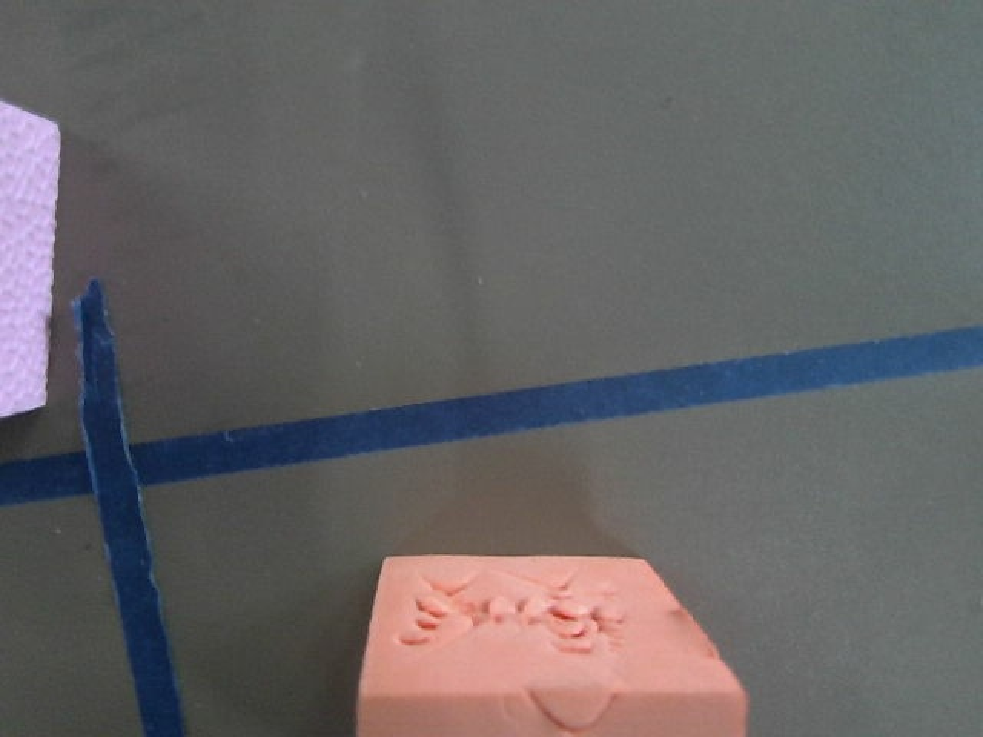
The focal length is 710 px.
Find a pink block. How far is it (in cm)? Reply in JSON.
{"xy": [486, 645], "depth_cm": 12.3}
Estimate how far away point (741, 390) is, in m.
0.169
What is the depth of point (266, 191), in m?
0.155
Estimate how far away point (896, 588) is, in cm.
17.7
